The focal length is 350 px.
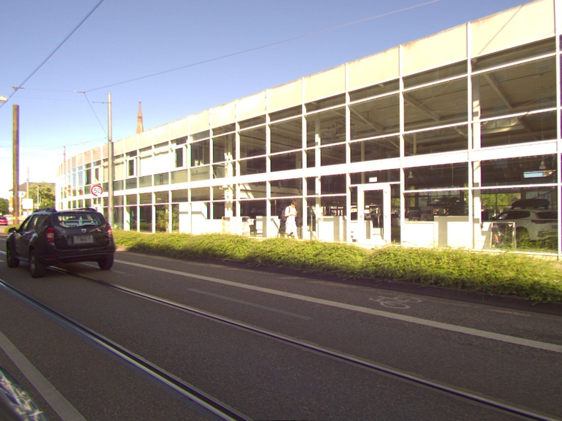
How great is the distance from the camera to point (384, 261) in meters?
7.42

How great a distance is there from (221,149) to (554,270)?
19.3 m

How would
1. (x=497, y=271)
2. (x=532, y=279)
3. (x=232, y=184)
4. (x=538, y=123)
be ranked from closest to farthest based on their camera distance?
1. (x=532, y=279)
2. (x=497, y=271)
3. (x=232, y=184)
4. (x=538, y=123)

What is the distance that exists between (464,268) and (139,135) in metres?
23.8

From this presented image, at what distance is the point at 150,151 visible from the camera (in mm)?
24318

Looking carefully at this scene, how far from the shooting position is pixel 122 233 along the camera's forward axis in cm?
873

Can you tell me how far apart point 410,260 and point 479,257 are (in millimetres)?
1223

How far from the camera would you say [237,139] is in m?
20.8

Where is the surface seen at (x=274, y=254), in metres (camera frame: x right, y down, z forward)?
(-0.19, 1.15, 9.45)

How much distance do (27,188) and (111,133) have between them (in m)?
28.2

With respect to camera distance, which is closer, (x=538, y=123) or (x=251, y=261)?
(x=251, y=261)

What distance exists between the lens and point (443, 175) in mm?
30732

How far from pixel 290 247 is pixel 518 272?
507 centimetres

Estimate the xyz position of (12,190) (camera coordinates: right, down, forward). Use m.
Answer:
(-27.33, -1.96, 36.04)

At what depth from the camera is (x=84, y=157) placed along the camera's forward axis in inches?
1270

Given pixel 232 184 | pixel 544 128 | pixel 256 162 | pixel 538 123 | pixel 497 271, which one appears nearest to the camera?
pixel 497 271

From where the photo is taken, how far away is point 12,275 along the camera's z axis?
347 inches

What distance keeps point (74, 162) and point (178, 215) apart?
1840cm

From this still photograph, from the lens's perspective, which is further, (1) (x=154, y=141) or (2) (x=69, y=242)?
(1) (x=154, y=141)

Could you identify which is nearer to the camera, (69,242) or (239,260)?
(69,242)

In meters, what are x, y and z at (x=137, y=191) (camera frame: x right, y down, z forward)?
(-10.22, -1.33, 25.08)

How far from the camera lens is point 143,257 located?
12564 millimetres

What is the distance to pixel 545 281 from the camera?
17.8 ft
